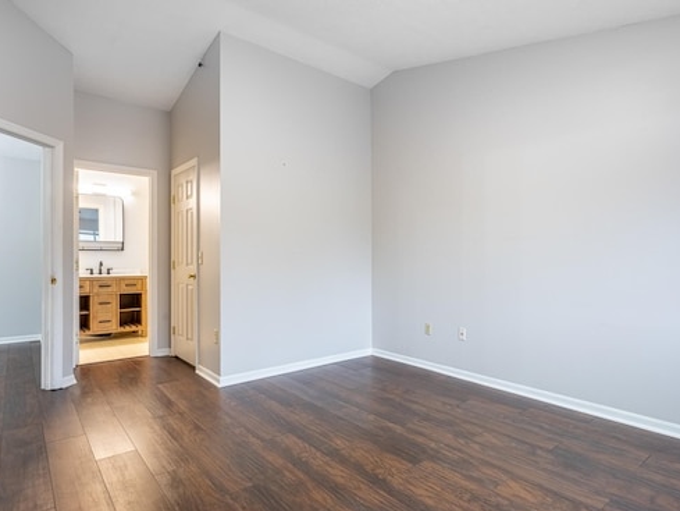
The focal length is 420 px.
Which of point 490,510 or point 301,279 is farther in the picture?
point 301,279

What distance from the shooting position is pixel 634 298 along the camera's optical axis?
2741 mm

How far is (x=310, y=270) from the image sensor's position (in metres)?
4.24

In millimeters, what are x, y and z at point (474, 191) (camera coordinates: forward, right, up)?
(3677, 1206, 568)

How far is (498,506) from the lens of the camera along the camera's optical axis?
1.87 meters

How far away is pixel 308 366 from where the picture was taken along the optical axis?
4165 mm

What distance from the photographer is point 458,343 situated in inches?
151

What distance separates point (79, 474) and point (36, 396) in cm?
168

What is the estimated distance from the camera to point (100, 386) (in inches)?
146

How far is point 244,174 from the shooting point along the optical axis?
378 centimetres

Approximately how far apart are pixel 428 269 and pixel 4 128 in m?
3.57

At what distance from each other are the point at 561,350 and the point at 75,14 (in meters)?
4.54

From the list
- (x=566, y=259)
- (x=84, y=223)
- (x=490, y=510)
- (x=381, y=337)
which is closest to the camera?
(x=490, y=510)

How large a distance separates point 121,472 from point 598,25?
13.3 feet

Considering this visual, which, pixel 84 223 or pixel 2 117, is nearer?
pixel 2 117

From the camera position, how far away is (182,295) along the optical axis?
178 inches

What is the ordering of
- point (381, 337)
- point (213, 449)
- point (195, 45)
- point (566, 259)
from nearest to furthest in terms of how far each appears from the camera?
point (213, 449)
point (566, 259)
point (195, 45)
point (381, 337)

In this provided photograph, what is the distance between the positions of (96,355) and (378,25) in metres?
4.53

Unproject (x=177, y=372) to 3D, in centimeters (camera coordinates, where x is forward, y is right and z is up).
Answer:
(414, -158, -114)

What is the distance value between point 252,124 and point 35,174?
154 inches

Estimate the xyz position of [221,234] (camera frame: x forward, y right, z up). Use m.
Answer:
(3.66, -1.01, 0.18)

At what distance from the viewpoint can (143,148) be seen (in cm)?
484
